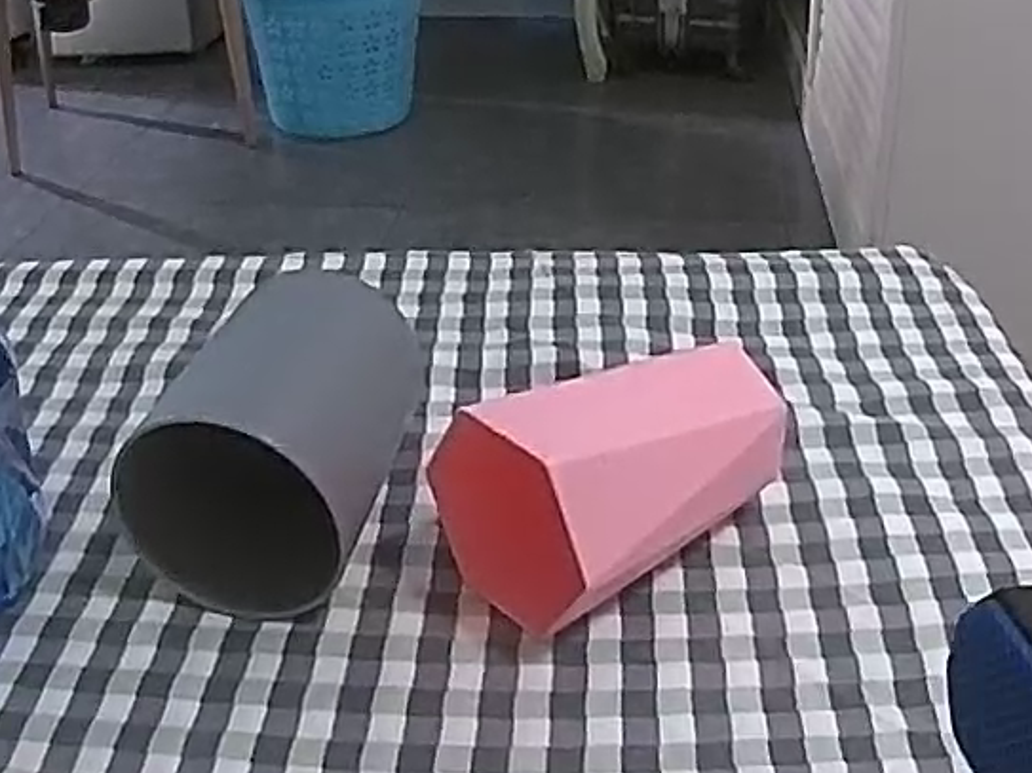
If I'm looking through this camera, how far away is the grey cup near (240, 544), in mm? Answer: About 347 mm.
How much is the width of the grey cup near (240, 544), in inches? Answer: About 2.6 in.
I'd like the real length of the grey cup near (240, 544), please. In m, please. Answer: About 0.112 m.
